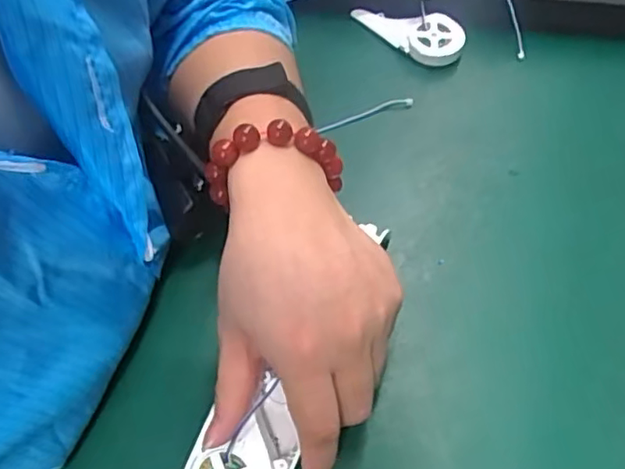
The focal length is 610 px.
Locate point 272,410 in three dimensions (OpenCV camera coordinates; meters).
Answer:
(-0.021, 0.095, 0.329)

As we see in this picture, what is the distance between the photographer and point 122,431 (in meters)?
0.356

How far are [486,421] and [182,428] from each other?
0.177 m

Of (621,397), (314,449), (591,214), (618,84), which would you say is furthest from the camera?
(618,84)

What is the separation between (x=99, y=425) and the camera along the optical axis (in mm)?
359

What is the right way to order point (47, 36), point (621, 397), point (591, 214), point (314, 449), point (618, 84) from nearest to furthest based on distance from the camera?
point (47, 36) < point (314, 449) < point (621, 397) < point (591, 214) < point (618, 84)

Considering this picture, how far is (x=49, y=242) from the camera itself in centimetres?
29.1

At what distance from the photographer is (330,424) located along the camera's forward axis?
28.5 cm

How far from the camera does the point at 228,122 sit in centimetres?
34.8

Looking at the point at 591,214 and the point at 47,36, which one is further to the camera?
the point at 591,214

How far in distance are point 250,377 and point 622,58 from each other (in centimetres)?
38.9

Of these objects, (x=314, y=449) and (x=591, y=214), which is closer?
(x=314, y=449)

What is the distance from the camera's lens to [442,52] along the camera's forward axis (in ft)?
1.520

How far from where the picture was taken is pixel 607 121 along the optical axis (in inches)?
17.41

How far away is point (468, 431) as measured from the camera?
347mm

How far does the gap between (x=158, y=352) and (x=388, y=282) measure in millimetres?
156

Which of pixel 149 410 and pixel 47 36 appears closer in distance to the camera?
pixel 47 36

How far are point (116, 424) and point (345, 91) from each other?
1.042ft

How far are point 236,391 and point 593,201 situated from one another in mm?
284

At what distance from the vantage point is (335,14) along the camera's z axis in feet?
1.681

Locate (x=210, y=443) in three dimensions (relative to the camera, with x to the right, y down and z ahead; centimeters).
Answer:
(-5.0, 10.2, 29.9)

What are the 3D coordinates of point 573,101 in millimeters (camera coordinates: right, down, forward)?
(200, -103, 455)

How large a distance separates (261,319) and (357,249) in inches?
2.45
